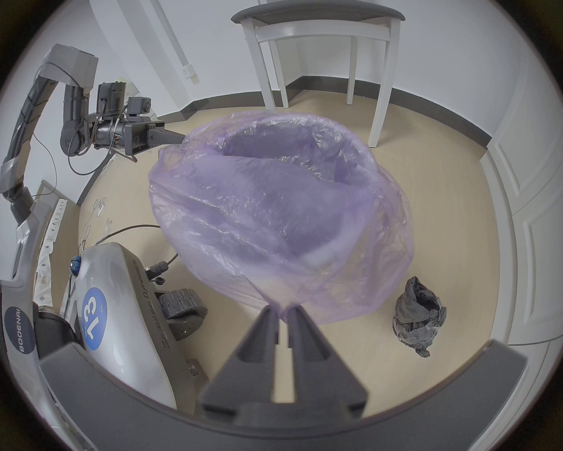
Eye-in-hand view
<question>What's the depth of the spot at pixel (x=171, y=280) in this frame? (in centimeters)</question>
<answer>Approx. 38.1 cm.</answer>
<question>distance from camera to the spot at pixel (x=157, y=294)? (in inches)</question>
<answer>Approx. 9.3 in.</answer>
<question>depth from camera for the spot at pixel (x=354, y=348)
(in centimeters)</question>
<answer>Approx. 24.4 cm.</answer>
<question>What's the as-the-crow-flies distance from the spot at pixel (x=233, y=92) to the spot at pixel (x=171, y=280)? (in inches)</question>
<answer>Approx. 39.4 in.</answer>
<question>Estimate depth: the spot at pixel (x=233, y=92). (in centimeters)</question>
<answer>Approx. 69.4 cm.</answer>
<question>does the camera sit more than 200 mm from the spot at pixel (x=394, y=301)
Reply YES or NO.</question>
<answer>YES.</answer>
